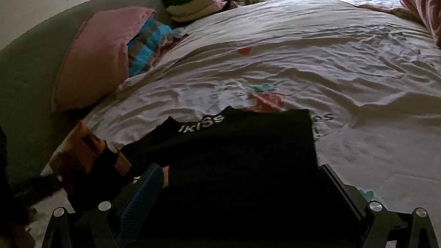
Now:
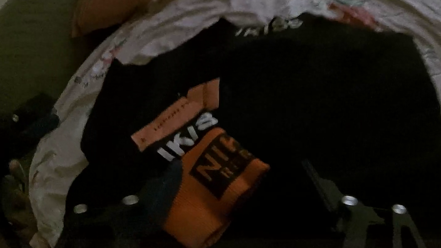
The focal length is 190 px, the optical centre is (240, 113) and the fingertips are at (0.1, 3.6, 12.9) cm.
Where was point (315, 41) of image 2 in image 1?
[234, 130]
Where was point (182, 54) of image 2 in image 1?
[145, 144]
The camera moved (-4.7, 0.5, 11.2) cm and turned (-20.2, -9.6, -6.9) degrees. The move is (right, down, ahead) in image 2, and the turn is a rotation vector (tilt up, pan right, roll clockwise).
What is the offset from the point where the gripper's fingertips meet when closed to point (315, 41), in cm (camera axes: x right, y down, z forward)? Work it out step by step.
In image 1: (234, 130)
Lens distortion: too large to triangulate
Estimated depth ~ 19.1 cm
Right of the camera ~ 8.5 cm
Down from the camera ~ -8.1 cm
From the fingertips = (right, down, depth) - fingertips = (8.5, -8.1, 19.1) - (0.1, 3.6, 12.9) = (8.4, -11.7, 6.2) cm
Is that point where the fingertips would close? no
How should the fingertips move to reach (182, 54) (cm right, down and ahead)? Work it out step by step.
In image 1: (145, 144)
Lens distortion: too large to triangulate
Estimated depth ~ 26.5 cm
Right of the camera ~ -8.6 cm
Down from the camera ~ -8.7 cm
From the fingertips = (right, down, depth) - fingertips = (-8.6, -8.7, 26.5) - (0.1, 3.6, 12.9) = (-8.7, -12.3, 13.6) cm
Is that point where the fingertips would close? no
